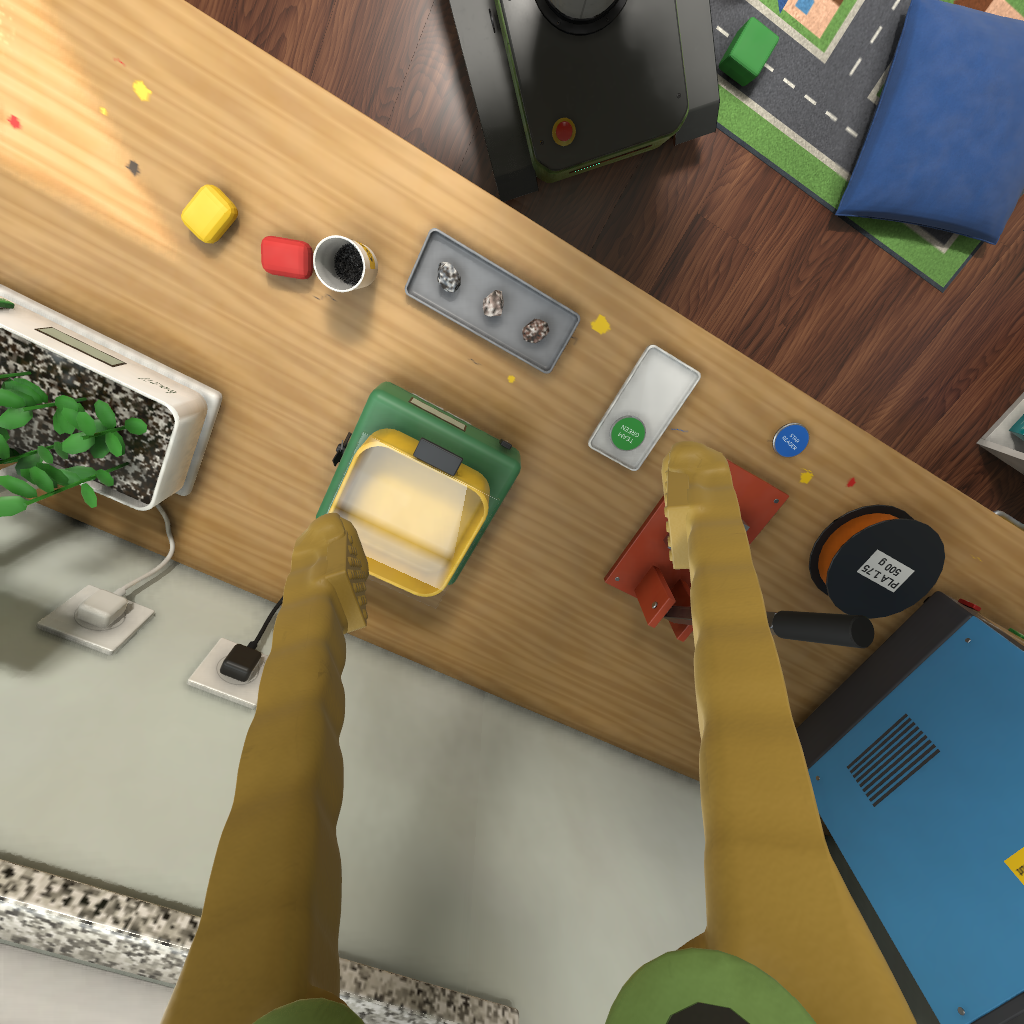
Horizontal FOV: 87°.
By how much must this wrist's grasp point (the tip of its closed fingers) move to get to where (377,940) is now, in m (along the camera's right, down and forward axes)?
(-0.129, 0.414, 0.345)

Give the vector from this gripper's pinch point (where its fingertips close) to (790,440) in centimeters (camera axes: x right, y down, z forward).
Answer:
(37.2, -9.5, 54.1)

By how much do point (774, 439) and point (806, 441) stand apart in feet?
0.14

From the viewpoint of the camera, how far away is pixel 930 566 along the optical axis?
74.3 centimetres

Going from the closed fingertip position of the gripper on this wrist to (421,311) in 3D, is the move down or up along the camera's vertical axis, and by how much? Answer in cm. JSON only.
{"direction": "up", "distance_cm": 24.4}

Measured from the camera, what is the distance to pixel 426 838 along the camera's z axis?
629 millimetres

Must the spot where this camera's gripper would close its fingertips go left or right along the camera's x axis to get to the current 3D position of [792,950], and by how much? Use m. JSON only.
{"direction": "right", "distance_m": 0.025}

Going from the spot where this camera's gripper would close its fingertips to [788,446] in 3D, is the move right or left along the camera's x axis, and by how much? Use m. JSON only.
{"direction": "right", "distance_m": 0.371}

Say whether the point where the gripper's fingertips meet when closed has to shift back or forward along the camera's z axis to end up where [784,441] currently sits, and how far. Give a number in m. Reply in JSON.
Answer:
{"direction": "forward", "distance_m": 0.541}

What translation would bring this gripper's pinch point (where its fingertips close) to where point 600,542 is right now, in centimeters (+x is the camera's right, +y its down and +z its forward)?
(13.0, 4.4, 60.7)

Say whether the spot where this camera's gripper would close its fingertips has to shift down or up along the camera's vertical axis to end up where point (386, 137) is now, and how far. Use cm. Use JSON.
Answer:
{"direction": "up", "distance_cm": 40.5}

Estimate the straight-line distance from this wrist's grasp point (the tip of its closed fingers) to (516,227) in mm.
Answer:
550

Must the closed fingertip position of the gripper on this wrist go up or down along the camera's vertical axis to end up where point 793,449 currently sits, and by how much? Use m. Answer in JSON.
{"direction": "up", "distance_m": 0.084}

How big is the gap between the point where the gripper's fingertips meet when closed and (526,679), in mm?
760

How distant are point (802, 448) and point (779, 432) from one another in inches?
1.63

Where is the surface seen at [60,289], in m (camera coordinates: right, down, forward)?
(-0.538, -0.265, 0.639)

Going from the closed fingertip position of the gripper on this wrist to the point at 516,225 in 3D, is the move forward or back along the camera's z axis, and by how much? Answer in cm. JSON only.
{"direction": "forward", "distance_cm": 44.1}

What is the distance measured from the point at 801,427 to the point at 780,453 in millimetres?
41

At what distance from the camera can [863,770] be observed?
0.78 meters

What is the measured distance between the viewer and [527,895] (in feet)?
2.08
